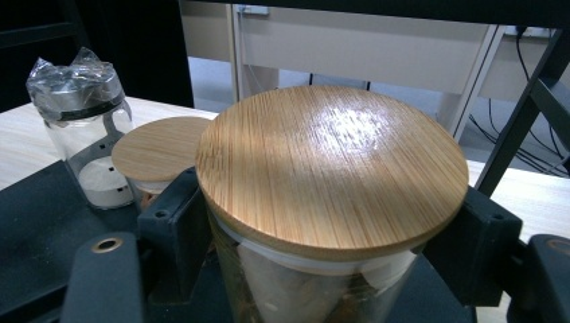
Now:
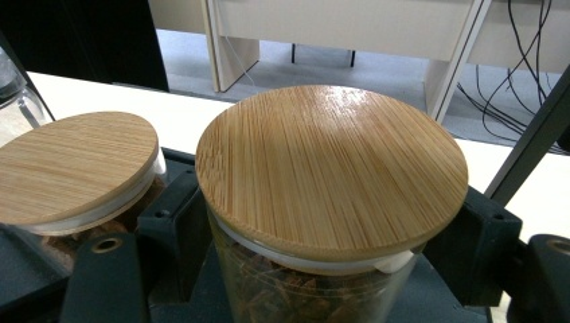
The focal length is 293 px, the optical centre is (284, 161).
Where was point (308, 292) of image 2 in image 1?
on the gripper
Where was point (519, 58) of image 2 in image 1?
hidden
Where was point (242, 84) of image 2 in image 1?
hidden
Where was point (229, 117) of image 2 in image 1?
on the gripper
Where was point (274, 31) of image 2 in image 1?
[294, 61]
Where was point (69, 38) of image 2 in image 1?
[110, 61]
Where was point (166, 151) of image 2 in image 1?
hidden
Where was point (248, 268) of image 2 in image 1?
on the gripper
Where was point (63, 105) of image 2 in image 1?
hidden
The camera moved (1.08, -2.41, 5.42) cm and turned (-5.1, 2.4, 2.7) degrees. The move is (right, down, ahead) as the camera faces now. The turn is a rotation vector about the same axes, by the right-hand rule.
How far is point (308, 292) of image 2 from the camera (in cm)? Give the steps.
Match in image 1: it moves with the camera, so can't triangulate
Depth ≈ 5.9 cm
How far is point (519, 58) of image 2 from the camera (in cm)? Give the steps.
Match in image 1: hidden, so can't triangulate
Depth ≈ 119.7 cm
